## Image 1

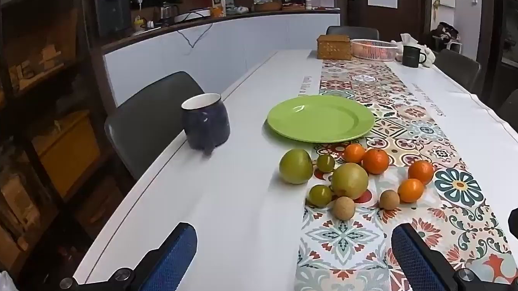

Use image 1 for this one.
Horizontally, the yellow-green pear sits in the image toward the right.
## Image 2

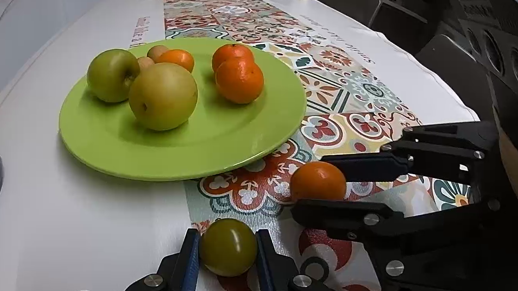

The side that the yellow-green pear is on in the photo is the left.
